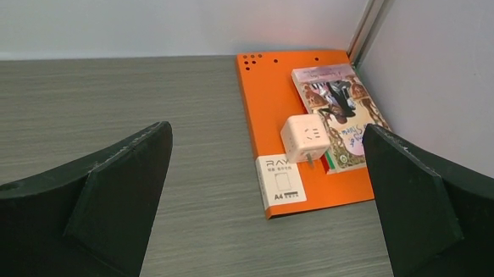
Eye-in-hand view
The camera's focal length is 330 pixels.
In what sideways direction, relative to this photo, does the white cube-shaped plug adapter have to be moved to line up with the gripper?
left
Considering only the vertical axis of the image, is the white printed label down or up from the white cube-shaped plug adapter?
down
Can you tell me whether the orange folder is more than 28 inches from the gripper's fingertips in a straight line? Answer yes or no.
no
